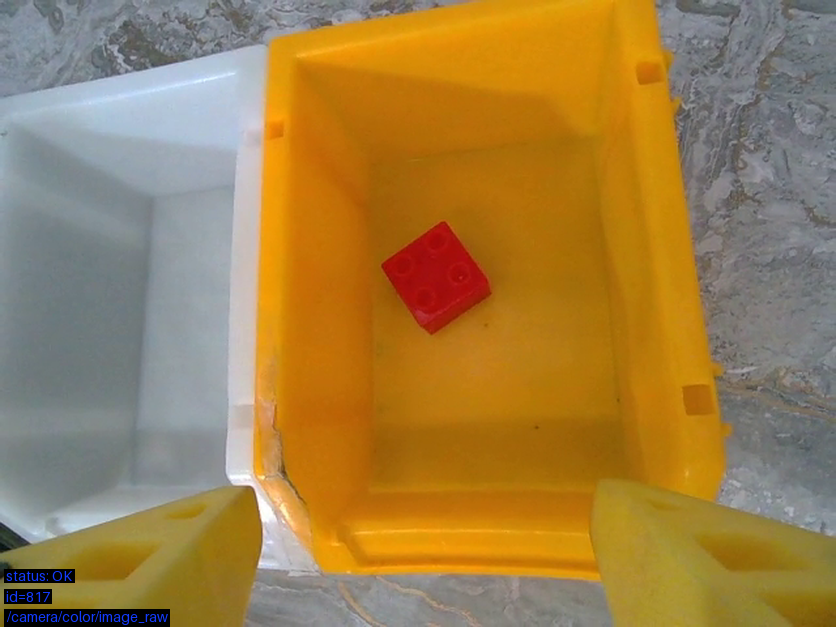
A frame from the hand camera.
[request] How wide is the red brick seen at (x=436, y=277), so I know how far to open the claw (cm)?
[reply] 3.2 centimeters
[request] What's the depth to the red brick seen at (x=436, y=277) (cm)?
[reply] 20.0 centimeters
